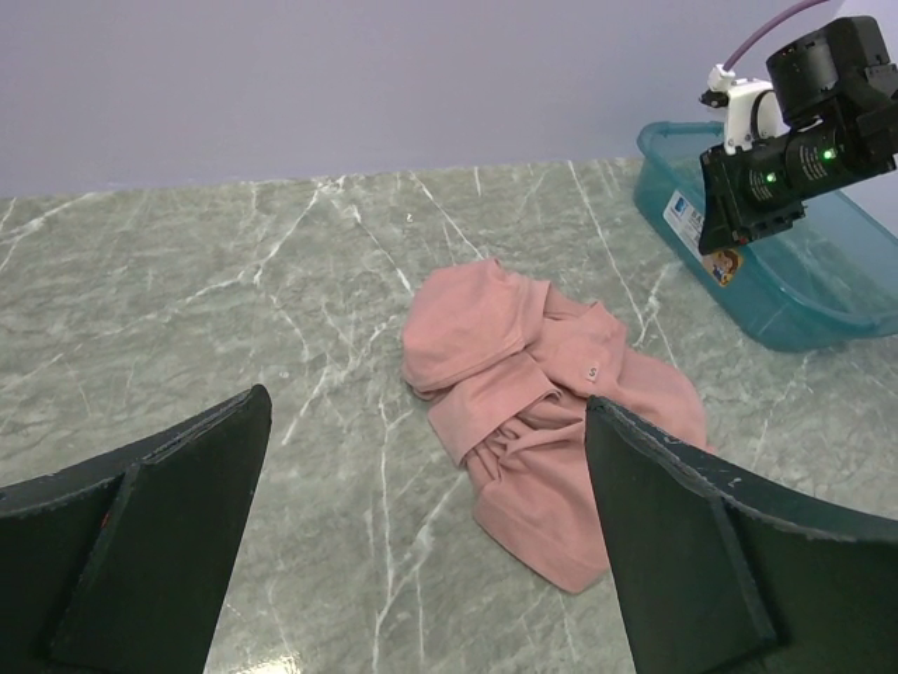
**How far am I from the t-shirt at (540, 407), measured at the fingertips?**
About 0.28m

